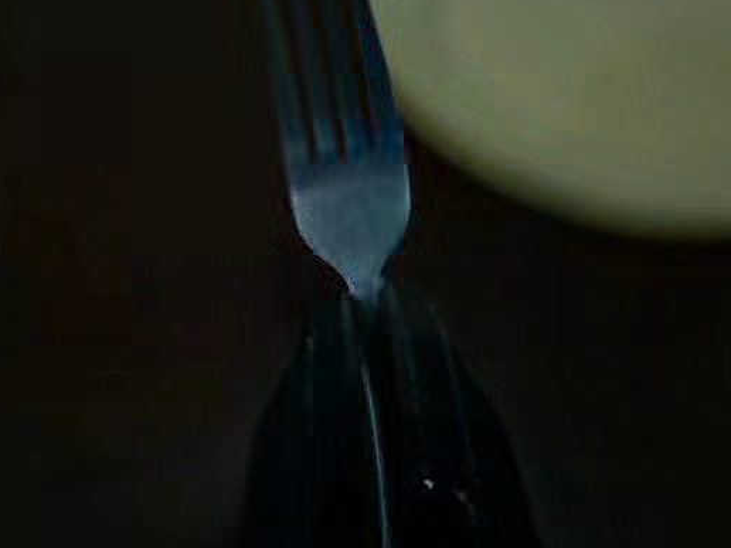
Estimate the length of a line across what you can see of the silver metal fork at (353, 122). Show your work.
Actual size ≈ 2.5 cm
Edge pixels: (281, 135), (398, 115)
Size in pixels = √((398 - 281)² + (135 - 115)²) = 119 px
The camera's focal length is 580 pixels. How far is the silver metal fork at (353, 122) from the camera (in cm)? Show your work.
Depth = focal length · actual size / size in pixels = 580 · 2.5 / 119 = 12.2 cm
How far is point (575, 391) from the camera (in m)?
0.148
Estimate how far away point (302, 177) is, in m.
0.118
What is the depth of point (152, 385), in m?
0.153
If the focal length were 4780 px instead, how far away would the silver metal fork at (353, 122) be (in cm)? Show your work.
Depth = focal length · actual size / size in pixels = 4780 · 2.5 / 119 = 100.4 cm
